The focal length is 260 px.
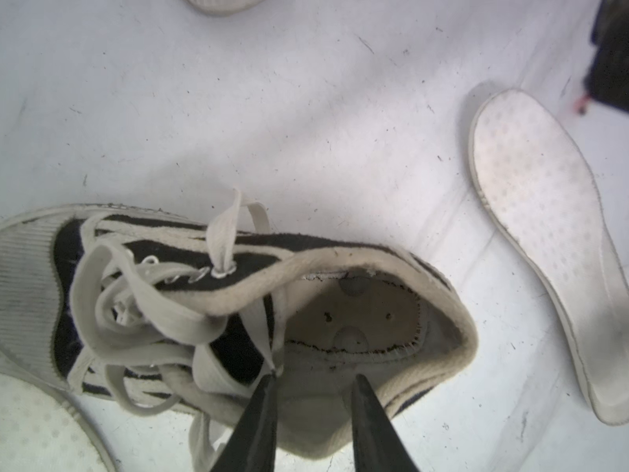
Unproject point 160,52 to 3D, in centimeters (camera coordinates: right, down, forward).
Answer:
(-9.0, -10.1, 15.1)

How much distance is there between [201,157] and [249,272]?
0.346ft

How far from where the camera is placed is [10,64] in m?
0.141

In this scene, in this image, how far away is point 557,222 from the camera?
186 mm

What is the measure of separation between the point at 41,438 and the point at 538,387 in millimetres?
318

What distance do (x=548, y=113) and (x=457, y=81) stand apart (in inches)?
2.53

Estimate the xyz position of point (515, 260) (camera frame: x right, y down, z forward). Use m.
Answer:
(0.136, 0.016, 0.185)

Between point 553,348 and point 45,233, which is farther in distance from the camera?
point 553,348

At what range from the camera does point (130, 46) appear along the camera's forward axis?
0.149 meters

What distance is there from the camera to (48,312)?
11.7 centimetres

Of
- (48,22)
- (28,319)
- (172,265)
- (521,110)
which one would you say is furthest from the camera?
(521,110)

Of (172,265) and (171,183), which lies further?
(171,183)

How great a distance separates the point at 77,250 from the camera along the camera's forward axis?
0.385 ft

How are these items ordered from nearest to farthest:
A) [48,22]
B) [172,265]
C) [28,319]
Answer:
[172,265] < [28,319] < [48,22]

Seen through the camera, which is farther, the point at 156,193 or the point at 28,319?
the point at 156,193

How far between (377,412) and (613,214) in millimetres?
236

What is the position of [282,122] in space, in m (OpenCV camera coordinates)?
(-0.020, -0.065, 0.162)

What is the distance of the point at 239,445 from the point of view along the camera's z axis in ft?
0.201

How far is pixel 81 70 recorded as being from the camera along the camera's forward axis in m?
0.146

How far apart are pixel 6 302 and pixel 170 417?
0.101 m

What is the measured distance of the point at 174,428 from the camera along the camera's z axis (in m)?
0.159

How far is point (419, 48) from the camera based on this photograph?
0.172m

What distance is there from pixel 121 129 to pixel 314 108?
114mm
